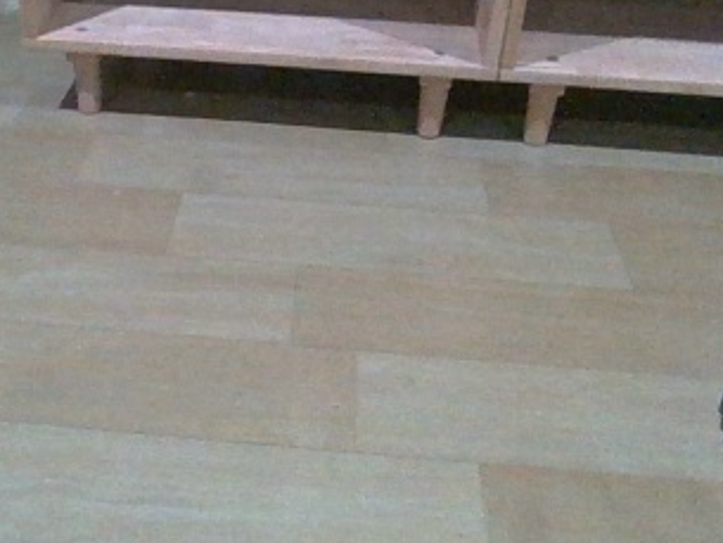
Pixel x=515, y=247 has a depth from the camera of 105.6 cm.
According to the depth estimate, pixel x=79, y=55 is 116.1 cm from the camera.
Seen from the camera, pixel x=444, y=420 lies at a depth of 84.8 cm.
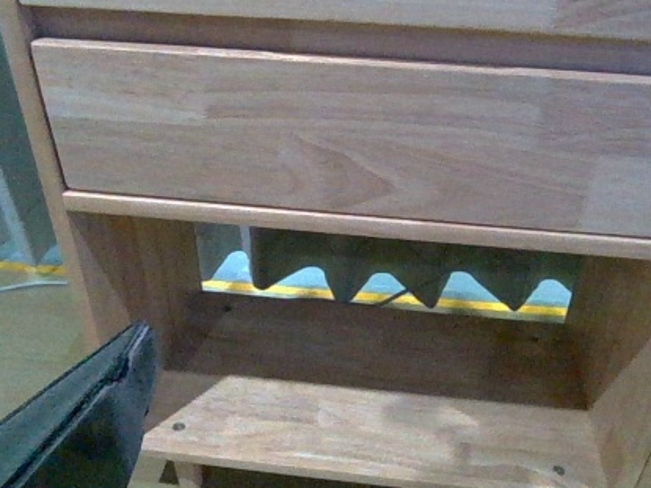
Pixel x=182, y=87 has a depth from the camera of 46.7 cm.
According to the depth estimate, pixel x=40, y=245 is 125.8 cm from the camera.
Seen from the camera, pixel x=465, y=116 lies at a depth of 44.7 cm.
